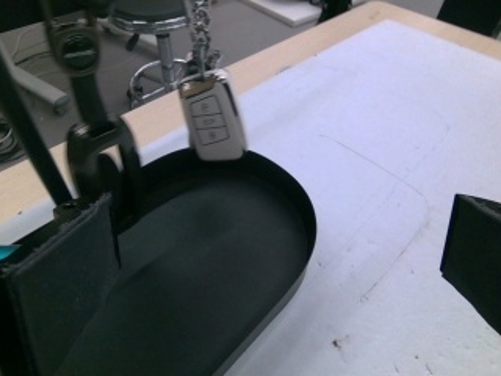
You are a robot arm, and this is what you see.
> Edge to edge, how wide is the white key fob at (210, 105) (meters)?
About 0.036 meters
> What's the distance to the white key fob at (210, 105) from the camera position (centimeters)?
About 21.7 centimeters
